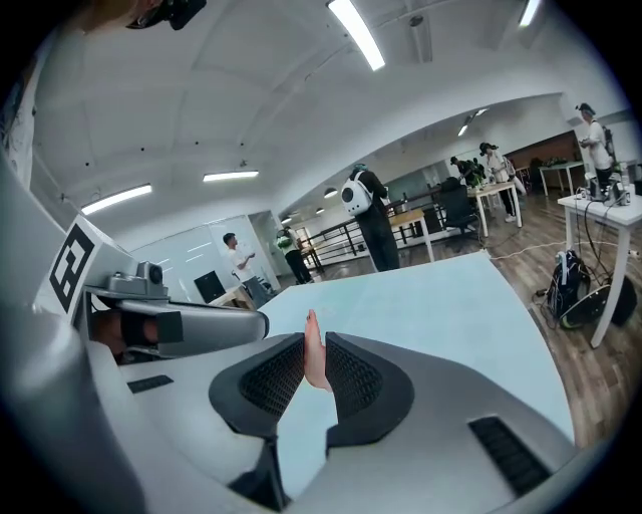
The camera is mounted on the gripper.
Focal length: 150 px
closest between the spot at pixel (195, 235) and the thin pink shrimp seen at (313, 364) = thin pink shrimp seen at (313, 364)
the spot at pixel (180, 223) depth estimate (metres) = 2.5
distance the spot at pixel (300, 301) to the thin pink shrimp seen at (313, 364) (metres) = 0.7
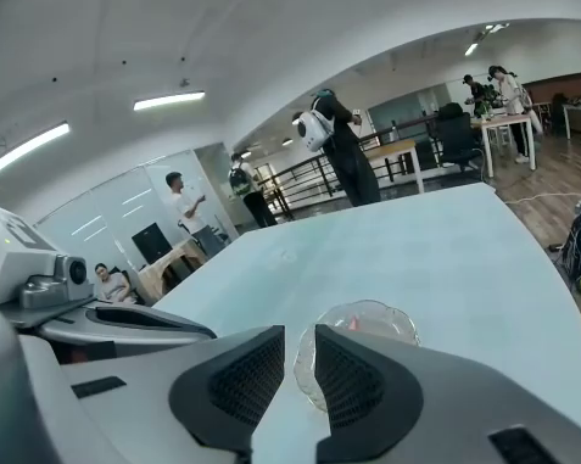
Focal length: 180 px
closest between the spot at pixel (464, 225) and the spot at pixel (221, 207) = spot at pixel (464, 225)
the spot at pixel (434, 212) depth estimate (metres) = 0.4
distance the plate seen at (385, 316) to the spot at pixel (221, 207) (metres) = 4.0
